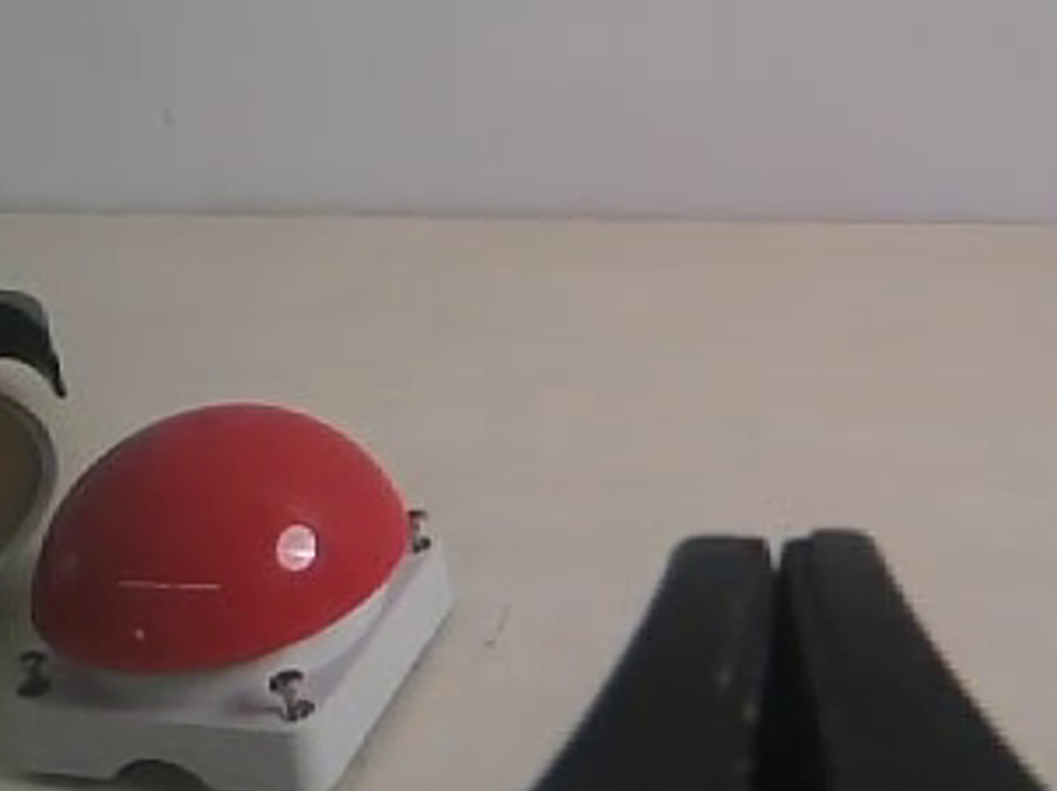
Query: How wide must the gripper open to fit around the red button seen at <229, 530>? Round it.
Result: approx. 9 cm
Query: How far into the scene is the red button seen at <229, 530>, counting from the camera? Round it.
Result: approx. 41 cm
